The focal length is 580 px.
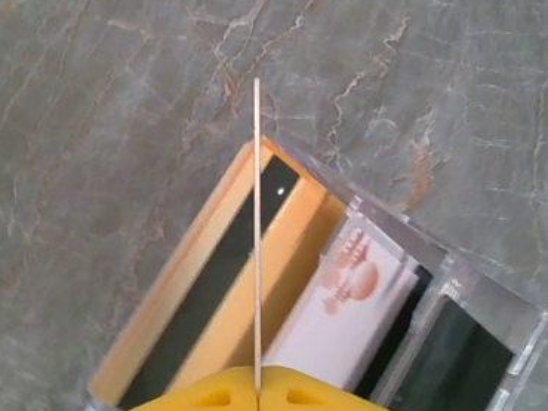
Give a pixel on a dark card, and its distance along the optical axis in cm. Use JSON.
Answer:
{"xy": [450, 365], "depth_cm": 18.5}

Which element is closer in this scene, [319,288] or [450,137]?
[319,288]

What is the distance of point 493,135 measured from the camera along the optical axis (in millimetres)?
238

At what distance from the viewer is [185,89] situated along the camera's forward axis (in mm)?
250

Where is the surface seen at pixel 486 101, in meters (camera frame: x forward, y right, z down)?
(0.240, 0.087, -0.043)

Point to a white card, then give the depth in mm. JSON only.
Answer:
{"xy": [354, 291], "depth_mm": 182}

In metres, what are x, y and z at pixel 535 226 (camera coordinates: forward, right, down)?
(0.229, 0.101, 0.008)

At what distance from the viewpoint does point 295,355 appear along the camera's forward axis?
0.574ft

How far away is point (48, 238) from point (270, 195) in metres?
0.11

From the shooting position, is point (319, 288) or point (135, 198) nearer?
point (319, 288)

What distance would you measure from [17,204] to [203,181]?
81 millimetres

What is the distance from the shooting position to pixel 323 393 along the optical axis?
0.268 ft

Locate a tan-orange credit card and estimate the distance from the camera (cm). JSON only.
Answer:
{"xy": [279, 245], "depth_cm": 17.8}

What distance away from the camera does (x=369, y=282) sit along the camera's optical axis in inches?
7.25

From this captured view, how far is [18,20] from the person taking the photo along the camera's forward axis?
263 millimetres

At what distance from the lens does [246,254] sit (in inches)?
6.88

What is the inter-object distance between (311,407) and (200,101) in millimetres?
189

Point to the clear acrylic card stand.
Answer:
(495, 336)

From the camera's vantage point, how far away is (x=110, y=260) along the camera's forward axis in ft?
0.78

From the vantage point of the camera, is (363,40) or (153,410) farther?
(363,40)
